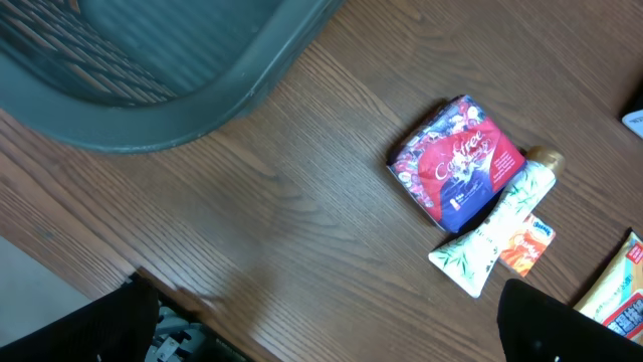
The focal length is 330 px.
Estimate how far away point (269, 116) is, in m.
0.410
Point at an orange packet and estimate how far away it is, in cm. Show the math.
Location: (529, 240)
Edges: (509, 268), (543, 223)
Size in pixels = sqrt((543 - 509)^2 + (268 - 223)^2) = 56 px
Actual size: about 7.4 cm
Distance = focal length * actual size / size in pixels = 330 * 7.4 / 56 = 43.6 cm
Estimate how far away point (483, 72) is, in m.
0.442
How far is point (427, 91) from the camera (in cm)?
43.4
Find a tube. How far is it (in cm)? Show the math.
Location: (465, 257)
Edges: (451, 277), (557, 152)
Size in pixels = sqrt((557 - 451)^2 + (277 - 152)^2) = 164 px
Actual size: about 21.6 cm
Distance = focal length * actual size / size in pixels = 330 * 21.6 / 164 = 43.5 cm
